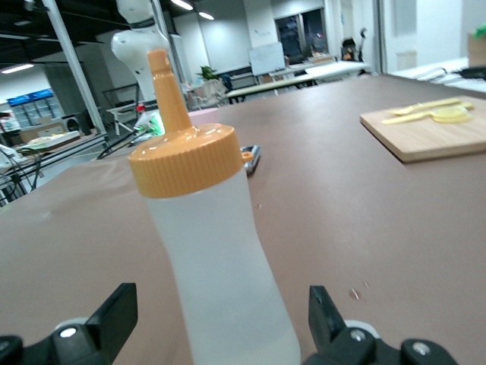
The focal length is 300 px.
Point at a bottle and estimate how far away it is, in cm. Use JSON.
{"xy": [190, 174], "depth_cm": 12.0}
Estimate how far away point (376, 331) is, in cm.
19.7
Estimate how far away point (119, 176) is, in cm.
74.7
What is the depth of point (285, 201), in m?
0.414
